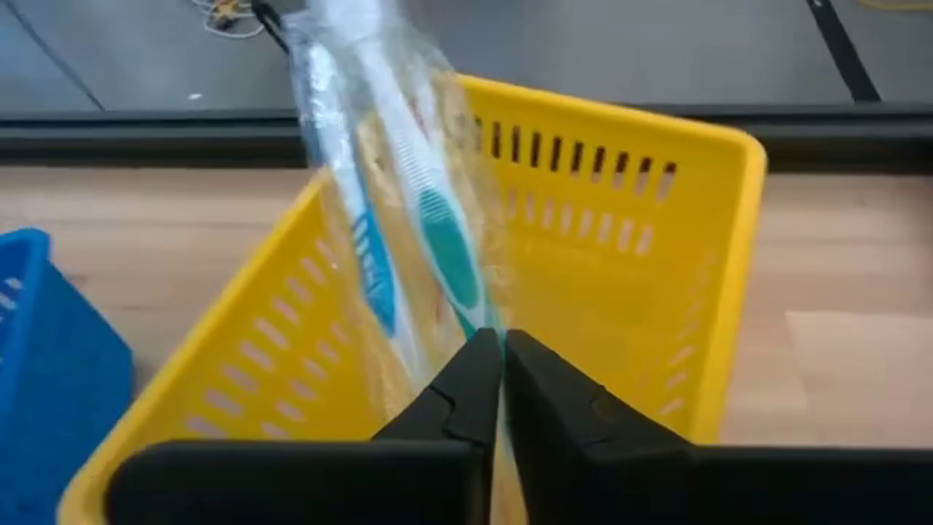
I'd like the distance from the camera to the blue basket seen at (66, 365). Tell me briefly. I'd say 13.2cm.
State the gripper-frame displacement from the fingertips to the toothbrush seen at (387, 301). Tell me briefly. Shift 2.8cm to the left, 1.1cm up and 0.1cm forward.
Determine if the blue basket seen at (66, 365) is positioned left of the end effector. Yes
How far is the yellow basket seen at (630, 184) from me, looking through this camera? Tell me briefly. It's about 15.1cm away.
Report the blue basket seen at (66, 365)'s offset above or below the gripper's aim line in the end effector's frame. Tell me briefly. 1.7cm down in the wrist view.
